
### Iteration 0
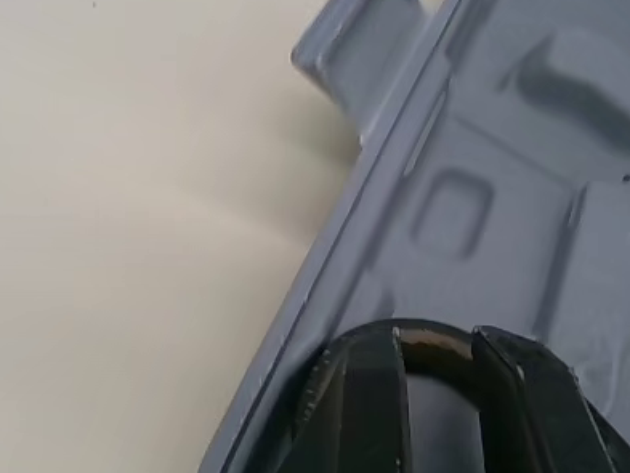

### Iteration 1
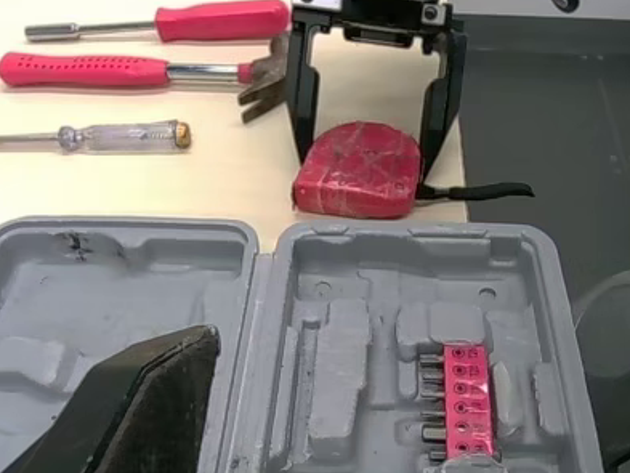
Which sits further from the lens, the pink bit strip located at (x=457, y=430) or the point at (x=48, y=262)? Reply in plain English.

That would be the point at (x=48, y=262).

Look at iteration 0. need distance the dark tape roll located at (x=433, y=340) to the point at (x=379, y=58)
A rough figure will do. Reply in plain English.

Looks like 6 centimetres.

